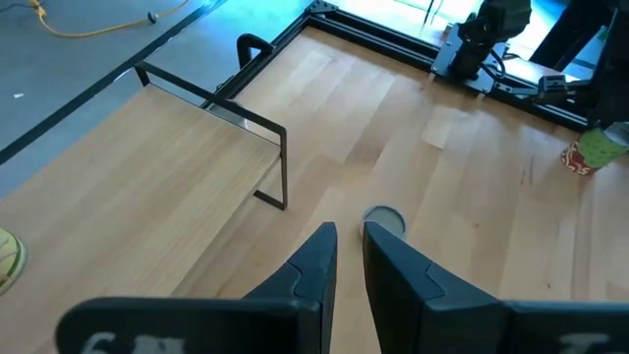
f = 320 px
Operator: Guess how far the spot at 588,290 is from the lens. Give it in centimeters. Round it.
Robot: 45
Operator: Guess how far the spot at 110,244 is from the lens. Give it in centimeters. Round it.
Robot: 29
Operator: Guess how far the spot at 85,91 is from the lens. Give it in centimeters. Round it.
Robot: 175
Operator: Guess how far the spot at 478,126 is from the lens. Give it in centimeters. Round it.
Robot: 62
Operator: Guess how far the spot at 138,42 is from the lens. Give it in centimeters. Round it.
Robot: 201
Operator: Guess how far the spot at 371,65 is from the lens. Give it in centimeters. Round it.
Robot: 69
